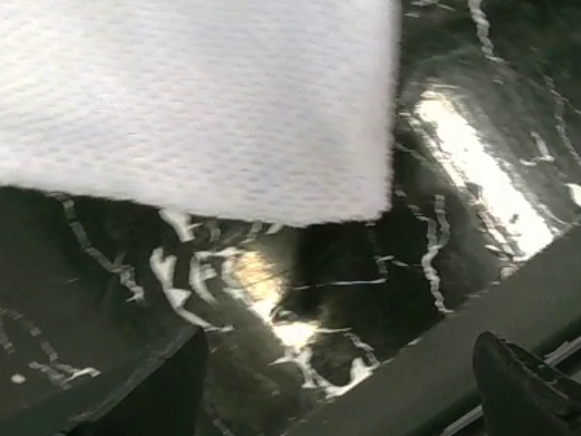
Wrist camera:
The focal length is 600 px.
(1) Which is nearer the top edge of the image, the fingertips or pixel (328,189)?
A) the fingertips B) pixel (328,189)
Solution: B
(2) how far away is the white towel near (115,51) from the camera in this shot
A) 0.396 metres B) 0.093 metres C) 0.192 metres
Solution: C
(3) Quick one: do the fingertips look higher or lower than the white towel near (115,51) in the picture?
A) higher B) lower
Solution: B
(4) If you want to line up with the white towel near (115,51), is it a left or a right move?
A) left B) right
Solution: A
